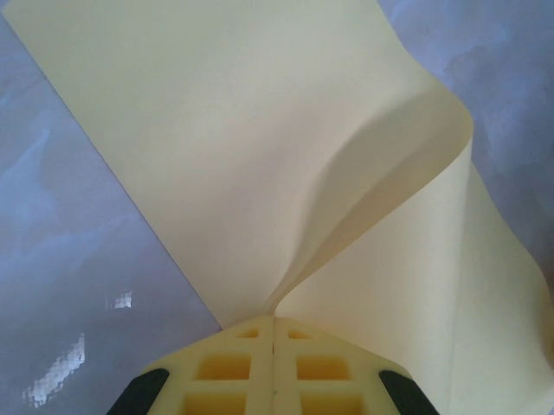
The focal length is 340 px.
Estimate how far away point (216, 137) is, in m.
0.094
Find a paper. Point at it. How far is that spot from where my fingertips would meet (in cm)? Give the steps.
Where the fingertips would meet: pixel (274, 334), depth: about 9.4 cm
Paper: pixel (289, 153), depth: about 9.8 cm
Ahead = object depth - fingertip depth = 9.8 - 9.4 = 0.4 cm
Right of the fingertips: about 0.4 cm
Down from the fingertips: about -5.1 cm
Total distance = sqrt(ahead^2 + right^2 + down^2) = sqrt(0.4^2 + 0.4^2 + (-5.1)^2) = 5.1 cm
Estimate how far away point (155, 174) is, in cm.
9.0
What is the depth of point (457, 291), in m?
0.108
